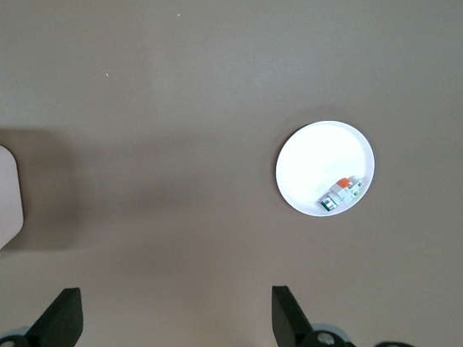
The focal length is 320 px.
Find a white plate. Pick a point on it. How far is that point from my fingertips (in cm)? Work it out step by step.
Where the fingertips would meet: at (176, 293), depth ≈ 16.4 cm
White plate: at (324, 153), depth ≈ 61.5 cm
Forward = object depth − fingertip depth = 61.5 − 16.4 = 45.1 cm
Right of the fingertips ≈ 25.3 cm
Down from the fingertips ≈ -10.3 cm
Distance = √(forward² + right² + down²) = √(45.1² + 25.3² + (-10.3)²) = 52.7 cm
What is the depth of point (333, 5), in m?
0.559
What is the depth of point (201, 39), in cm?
57.7
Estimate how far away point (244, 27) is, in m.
0.570
